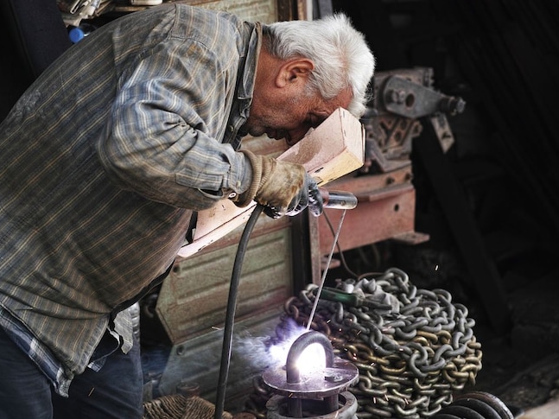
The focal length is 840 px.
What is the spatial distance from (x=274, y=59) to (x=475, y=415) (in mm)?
1536

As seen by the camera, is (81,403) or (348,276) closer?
(81,403)

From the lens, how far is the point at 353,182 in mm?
4775

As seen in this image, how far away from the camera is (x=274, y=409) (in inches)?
112

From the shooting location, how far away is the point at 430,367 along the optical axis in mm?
3541

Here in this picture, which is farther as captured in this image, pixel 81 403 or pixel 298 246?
pixel 298 246

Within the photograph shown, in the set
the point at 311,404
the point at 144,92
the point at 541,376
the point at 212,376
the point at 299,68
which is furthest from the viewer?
the point at 541,376

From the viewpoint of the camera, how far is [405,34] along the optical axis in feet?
23.3

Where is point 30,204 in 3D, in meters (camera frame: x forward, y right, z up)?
(2.30, -0.68, 0.01)

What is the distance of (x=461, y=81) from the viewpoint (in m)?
7.50

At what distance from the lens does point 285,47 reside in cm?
236

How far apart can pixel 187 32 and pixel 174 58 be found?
10 centimetres

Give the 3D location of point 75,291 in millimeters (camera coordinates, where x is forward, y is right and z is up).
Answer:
(2403, -582, -234)

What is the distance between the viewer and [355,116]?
263 cm

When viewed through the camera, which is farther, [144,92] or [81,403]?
[81,403]

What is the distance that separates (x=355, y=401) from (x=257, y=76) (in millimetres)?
1184

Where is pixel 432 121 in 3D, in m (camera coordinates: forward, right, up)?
(5.27, 0.95, 0.55)

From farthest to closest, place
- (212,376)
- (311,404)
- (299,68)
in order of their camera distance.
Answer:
(212,376)
(311,404)
(299,68)

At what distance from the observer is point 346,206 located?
2.64m

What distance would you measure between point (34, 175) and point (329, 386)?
3.85 feet

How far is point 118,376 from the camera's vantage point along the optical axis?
8.99ft

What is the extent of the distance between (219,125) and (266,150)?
200 cm

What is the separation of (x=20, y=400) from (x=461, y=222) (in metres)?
4.97
